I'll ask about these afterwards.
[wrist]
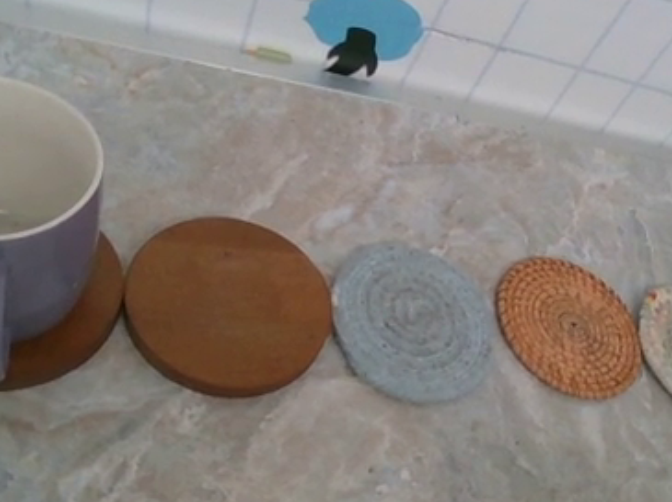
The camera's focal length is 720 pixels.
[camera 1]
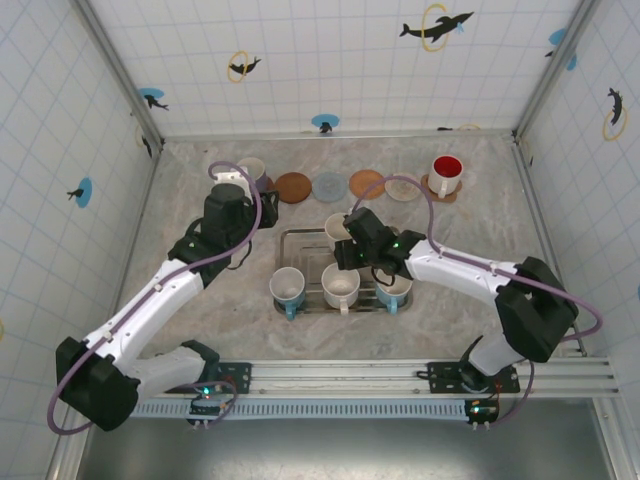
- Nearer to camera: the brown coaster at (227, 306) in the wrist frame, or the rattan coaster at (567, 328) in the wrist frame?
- the brown coaster
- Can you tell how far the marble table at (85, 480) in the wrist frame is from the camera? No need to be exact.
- 0.32 m
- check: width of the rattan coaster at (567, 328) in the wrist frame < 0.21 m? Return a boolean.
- true
